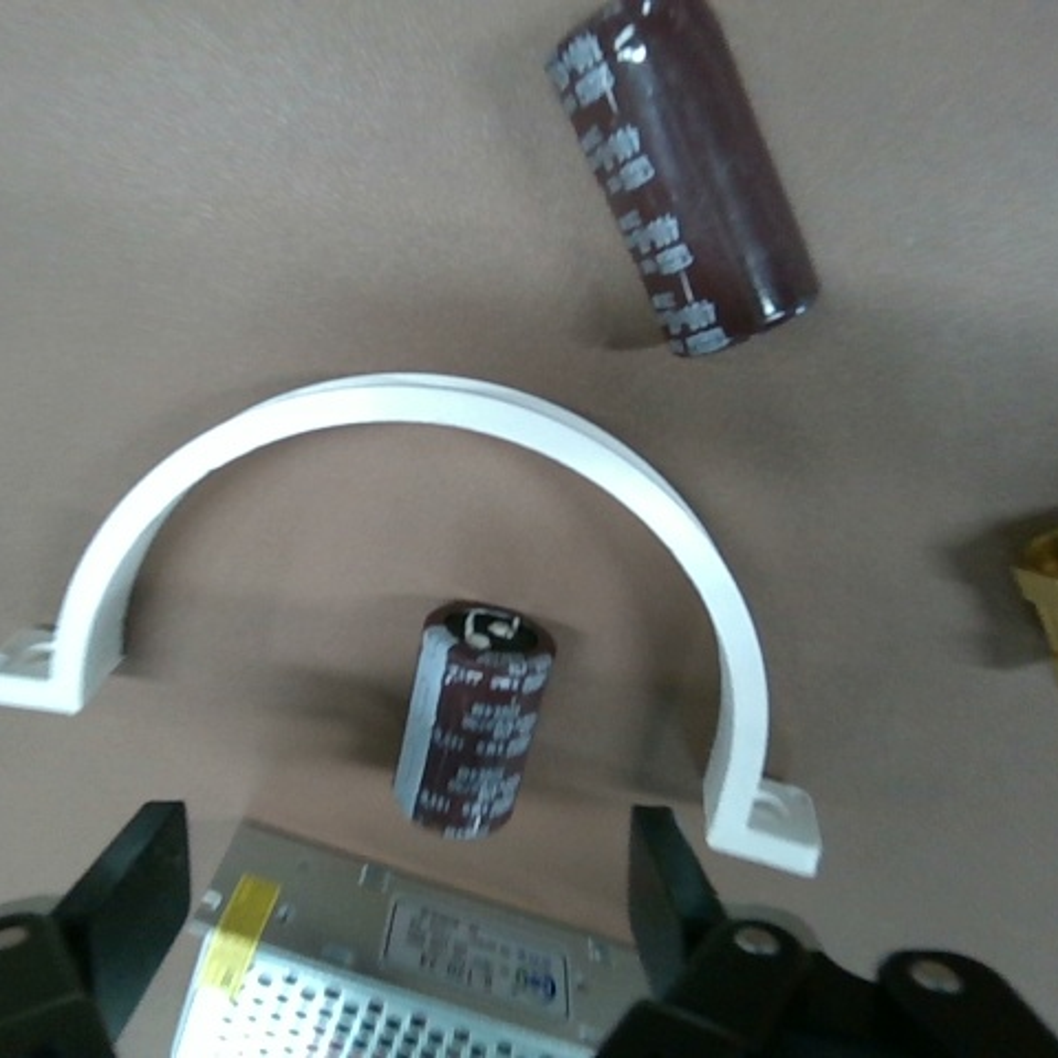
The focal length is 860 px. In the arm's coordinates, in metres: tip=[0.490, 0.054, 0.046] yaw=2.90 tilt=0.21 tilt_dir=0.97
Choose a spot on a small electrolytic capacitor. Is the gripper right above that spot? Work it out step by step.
Small electrolytic capacitor: pixel (477, 717)
Going straight down, the gripper lands at: (423, 785)
Error right in the image: about 0.012 m
Error up in the image: about 0.017 m
Image right, in the arm's axes = (cos(yaw), sin(yaw)) = (cos(2.90), sin(2.90)) = (-0.971, 0.239)
Image up, in the arm's axes = (-sin(yaw), cos(yaw)) = (-0.239, -0.971)
Move = error right * image right + error up * image up = 0.012 * (-0.971, 0.239) + 0.017 * (-0.239, -0.971) = (-0.016, -0.014) m
Target = tip + move = (0.490, 0.054) + (-0.016, -0.014) = (0.474, 0.040) m
Length of the move = sqrt((-0.016)^2 + (-0.014)^2) = 0.021 m
Lined up (within 0.02 m)? 0.021 >= 0.02, so no
